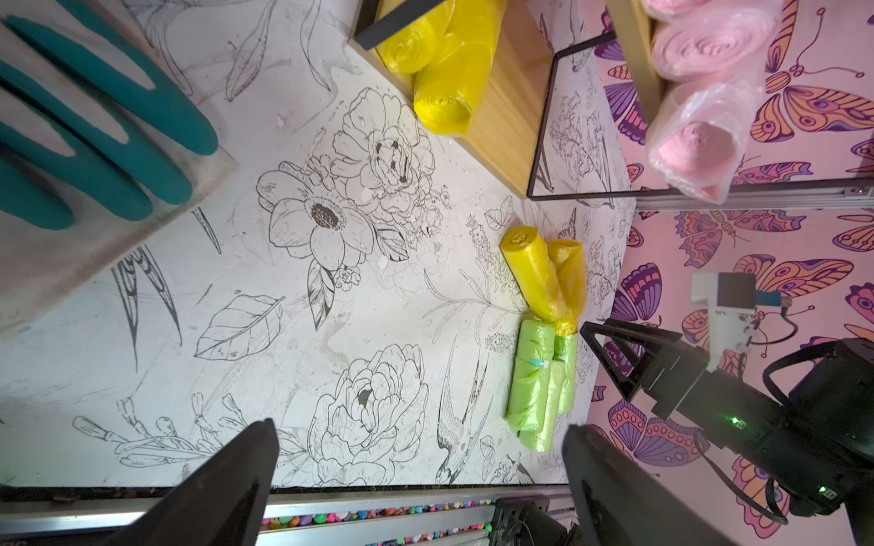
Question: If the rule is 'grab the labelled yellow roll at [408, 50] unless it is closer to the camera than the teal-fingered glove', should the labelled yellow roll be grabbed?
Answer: Yes.

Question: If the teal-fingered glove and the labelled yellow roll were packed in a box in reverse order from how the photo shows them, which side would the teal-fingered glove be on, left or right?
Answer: Right.

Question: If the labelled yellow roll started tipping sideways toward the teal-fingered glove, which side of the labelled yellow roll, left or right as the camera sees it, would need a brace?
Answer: Left.

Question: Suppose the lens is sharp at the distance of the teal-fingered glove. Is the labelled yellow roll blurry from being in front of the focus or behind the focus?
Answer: Behind the focus.

